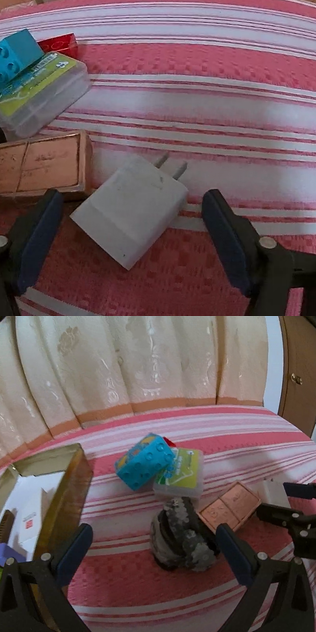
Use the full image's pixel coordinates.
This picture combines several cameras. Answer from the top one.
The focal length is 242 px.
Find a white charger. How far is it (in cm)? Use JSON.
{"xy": [131, 211], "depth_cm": 10.5}
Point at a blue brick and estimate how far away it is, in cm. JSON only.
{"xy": [6, 62], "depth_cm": 17.2}
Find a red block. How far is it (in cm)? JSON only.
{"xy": [59, 43], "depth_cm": 21.9}
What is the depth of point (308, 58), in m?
0.19
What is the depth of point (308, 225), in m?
0.10
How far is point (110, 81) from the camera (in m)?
0.20
